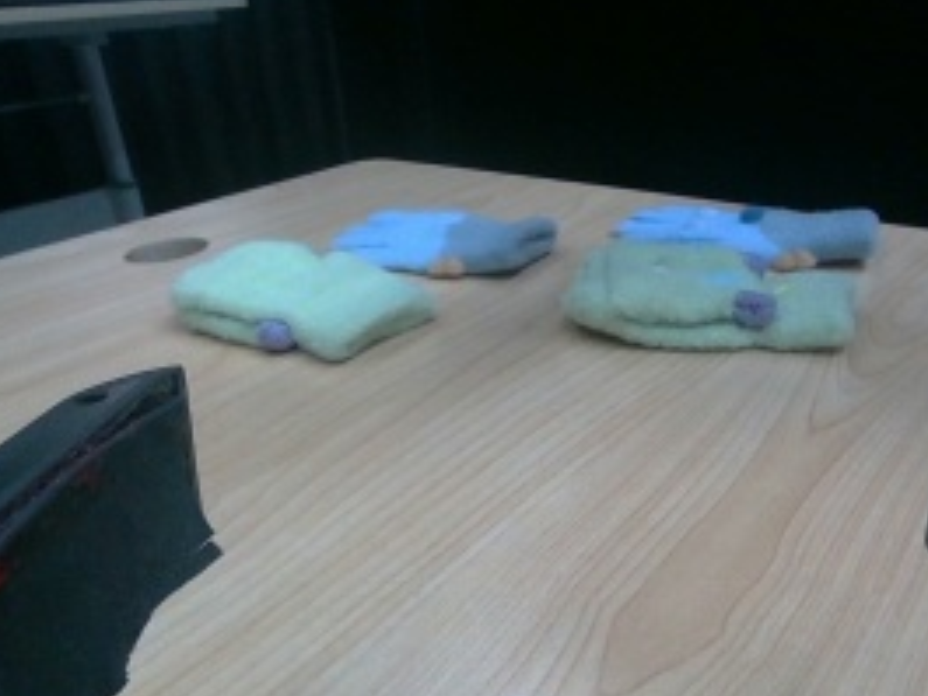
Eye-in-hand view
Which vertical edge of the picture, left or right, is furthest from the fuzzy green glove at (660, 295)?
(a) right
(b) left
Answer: b
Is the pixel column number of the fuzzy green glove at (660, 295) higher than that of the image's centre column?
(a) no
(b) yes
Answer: b
